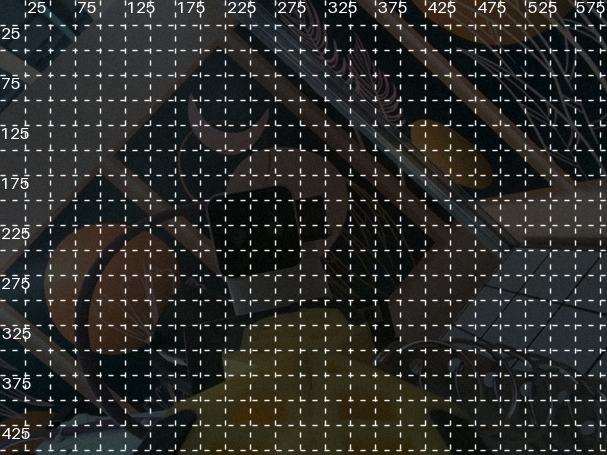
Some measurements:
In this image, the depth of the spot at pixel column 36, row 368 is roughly 72.4 centimetres.
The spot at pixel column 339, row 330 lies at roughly 13.2 centimetres from the camera.
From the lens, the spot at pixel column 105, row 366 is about 73.6 centimetres away.
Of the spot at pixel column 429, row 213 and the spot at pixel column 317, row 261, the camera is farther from the spot at pixel column 429, row 213.
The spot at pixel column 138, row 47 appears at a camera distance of 74.6 centimetres.
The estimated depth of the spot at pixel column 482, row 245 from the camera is 79.6 centimetres.
